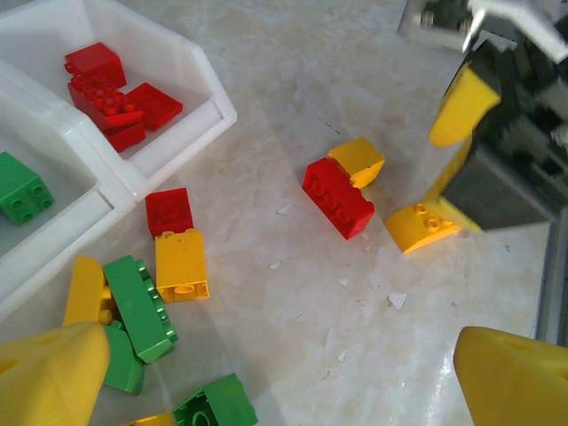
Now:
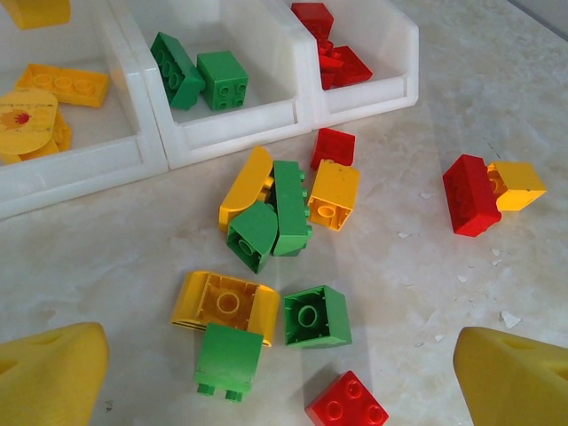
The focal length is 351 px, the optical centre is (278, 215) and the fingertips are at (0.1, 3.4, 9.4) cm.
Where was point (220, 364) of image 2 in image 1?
out of view
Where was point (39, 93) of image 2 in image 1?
out of view
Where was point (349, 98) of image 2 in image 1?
[160, 153]
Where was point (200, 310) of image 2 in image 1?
out of view
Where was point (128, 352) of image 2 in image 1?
out of view
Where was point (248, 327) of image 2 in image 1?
out of view
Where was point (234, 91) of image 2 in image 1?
[31, 198]
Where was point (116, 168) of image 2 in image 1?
out of view
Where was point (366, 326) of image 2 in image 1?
[270, 386]
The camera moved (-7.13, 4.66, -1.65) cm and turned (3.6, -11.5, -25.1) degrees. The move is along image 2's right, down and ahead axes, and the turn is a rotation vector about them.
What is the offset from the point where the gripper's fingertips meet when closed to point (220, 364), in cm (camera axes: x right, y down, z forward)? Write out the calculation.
Match in image 1: out of view, so can't triangulate
Depth ≈ 18.4 cm
Right of the camera = (x − centre x) × depth ÷ focal length = (220 − 278) × 18.4 ÷ 351 = -3.0 cm
Down from the camera = (y − centre y) × depth ÷ focal length = (364 − 215) × 18.4 ÷ 351 = 7.8 cm
Offset = (right, down, depth) − fingertips = (-3.0, 7.8, 18.4) − (0.1, 3.4, 9.4) = (-3.1, 4.4, 9.0) cm
Between the fingers? no
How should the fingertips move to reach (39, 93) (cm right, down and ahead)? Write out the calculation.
Match in image 1: out of view, so can't triangulate
Depth ≈ 25.0 cm
Right of the camera ≈ -17.3 cm
Down from the camera ≈ -8.9 cm
Offset = (right, down, depth) − fingertips = (-17.3, -8.9, 25.0) − (0.1, 3.4, 9.4) = (-17.4, -12.3, 15.6) cm
Between the fingers? no
